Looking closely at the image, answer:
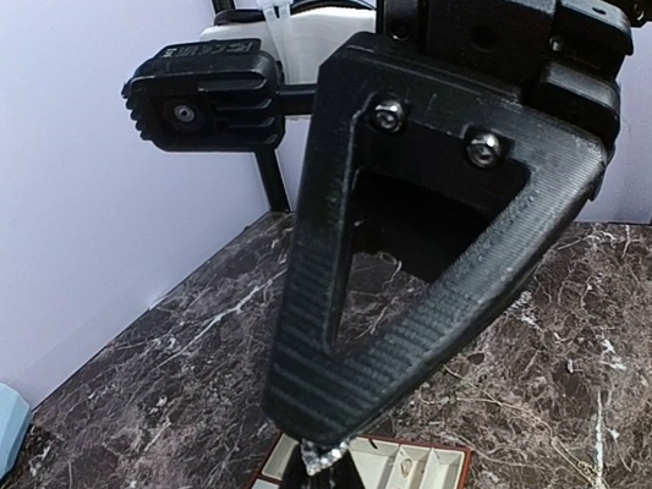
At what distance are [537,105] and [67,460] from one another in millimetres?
491

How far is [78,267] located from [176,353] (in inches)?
7.62

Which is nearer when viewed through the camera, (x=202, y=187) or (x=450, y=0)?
(x=450, y=0)

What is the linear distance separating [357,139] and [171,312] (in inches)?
21.64

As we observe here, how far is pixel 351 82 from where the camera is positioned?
0.289ft

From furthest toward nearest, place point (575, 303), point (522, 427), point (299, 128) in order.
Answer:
1. point (299, 128)
2. point (575, 303)
3. point (522, 427)

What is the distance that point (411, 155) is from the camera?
3.45 inches

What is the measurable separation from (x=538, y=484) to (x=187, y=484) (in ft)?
0.942

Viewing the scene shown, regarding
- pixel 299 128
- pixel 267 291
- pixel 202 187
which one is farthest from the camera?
pixel 299 128

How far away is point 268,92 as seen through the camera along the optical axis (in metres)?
0.117

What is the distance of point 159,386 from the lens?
0.435m

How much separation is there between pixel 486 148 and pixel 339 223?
0.032m

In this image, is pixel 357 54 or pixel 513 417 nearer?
pixel 357 54

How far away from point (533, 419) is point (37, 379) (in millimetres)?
585

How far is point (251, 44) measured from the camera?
12.0 cm

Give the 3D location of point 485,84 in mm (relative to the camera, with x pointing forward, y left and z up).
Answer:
(82, -35, 34)

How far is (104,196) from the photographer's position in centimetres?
54.9

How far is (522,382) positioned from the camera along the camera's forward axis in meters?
0.336

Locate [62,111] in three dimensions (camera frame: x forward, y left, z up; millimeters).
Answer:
(477, 359, 181)

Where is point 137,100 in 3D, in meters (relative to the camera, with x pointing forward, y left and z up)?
(0.124, 0.062, 0.048)

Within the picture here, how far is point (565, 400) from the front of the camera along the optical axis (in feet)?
0.997

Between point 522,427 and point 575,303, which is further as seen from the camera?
point 575,303

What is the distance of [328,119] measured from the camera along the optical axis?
8.8cm
